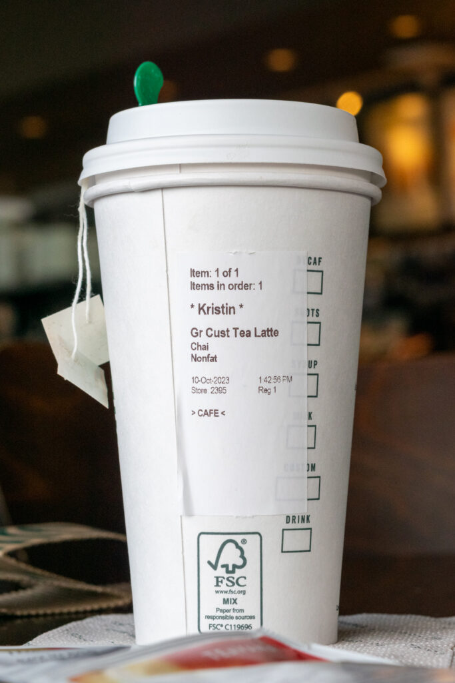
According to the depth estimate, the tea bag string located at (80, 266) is 38.1 centimeters from the camera.
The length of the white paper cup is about 15.4 centimeters.
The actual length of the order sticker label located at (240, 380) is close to 7.5 centimeters.
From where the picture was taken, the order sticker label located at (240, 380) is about 34.1 centimeters away.
